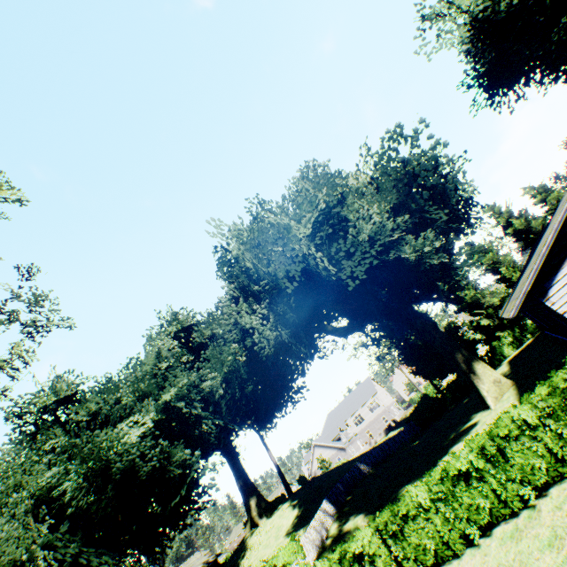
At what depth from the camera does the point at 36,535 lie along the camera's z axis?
1980 cm

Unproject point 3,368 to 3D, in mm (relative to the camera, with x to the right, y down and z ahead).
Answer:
(-13236, 3994, 13383)

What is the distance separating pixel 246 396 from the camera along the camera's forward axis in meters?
36.7

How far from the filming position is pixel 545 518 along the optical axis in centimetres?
704

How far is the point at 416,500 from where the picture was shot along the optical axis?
9.00m

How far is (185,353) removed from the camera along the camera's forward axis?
3800 centimetres

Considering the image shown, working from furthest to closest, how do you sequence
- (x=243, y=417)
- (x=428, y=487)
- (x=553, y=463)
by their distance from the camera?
(x=243, y=417) > (x=428, y=487) > (x=553, y=463)

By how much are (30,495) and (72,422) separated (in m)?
5.67

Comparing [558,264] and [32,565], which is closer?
[558,264]

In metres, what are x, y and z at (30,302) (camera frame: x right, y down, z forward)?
(-14.01, 1.06, 15.70)

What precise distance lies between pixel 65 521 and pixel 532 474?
1246 inches

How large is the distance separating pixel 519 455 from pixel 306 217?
45.1ft

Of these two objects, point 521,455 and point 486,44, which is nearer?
point 521,455

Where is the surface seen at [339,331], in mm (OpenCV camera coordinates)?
(5138, 4409, 25891)

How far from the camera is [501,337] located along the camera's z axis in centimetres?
3331

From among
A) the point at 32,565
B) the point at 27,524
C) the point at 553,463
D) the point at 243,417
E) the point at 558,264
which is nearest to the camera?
the point at 553,463

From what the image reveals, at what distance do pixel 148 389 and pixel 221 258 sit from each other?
55.9 ft

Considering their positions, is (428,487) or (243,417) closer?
(428,487)

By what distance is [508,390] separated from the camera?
19609 mm

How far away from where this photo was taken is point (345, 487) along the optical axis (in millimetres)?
25562

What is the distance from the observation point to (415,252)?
17.8m

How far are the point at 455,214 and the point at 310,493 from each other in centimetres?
3222

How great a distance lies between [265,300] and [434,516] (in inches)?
638
